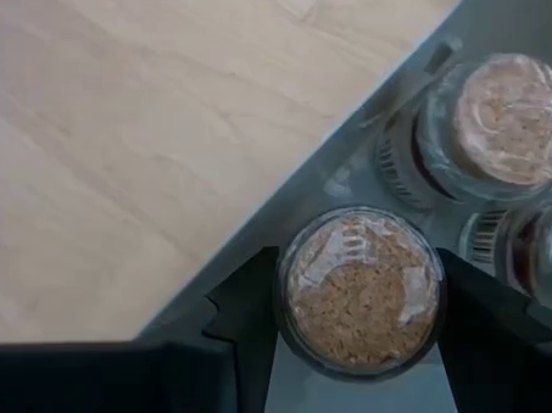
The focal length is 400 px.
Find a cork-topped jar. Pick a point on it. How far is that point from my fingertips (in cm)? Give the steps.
Where the fingertips would meet: pixel (357, 263), depth: about 10.9 cm
Cork-topped jar: pixel (361, 288), depth: about 8.1 cm
Forward = object depth - fingertip depth = 8.1 - 10.9 = -2.8 cm
Right of the fingertips: about -0.2 cm
Down from the fingertips: about 0.0 cm
Distance = sqrt(forward^2 + right^2 + down^2) = sqrt((-2.8)^2 + (-0.2)^2 + 0.0^2) = 2.8 cm
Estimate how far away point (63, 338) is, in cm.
13.5
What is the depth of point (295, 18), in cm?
15.4
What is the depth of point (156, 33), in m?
0.149
